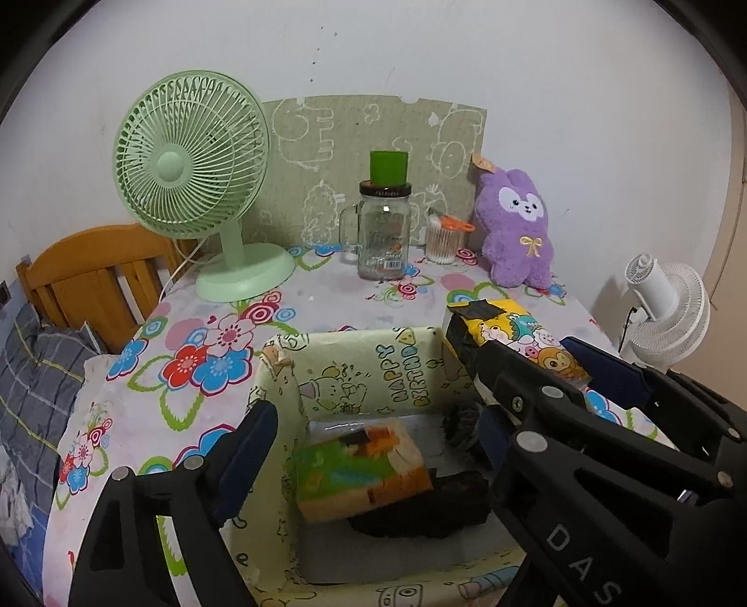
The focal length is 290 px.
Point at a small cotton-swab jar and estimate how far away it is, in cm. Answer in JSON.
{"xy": [444, 232], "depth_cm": 43.4}
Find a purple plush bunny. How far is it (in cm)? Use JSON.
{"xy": [509, 207], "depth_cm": 39.7}
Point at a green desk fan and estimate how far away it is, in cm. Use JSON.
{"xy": [193, 142], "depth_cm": 20.3}
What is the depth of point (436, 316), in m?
0.359
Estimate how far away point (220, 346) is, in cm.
30.5
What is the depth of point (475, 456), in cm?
18.8
